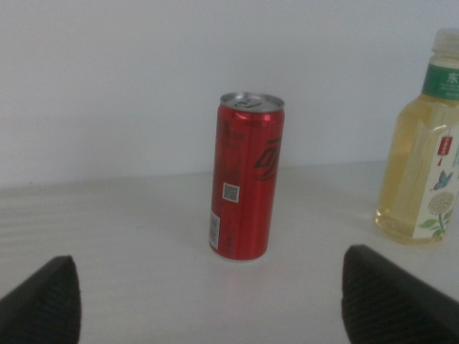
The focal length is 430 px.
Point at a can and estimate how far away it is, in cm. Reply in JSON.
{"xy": [246, 177], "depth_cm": 35.5}
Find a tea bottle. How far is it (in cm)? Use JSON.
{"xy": [433, 154], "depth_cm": 39.4}
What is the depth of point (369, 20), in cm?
55.3
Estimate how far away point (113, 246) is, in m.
0.415
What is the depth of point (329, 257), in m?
0.415
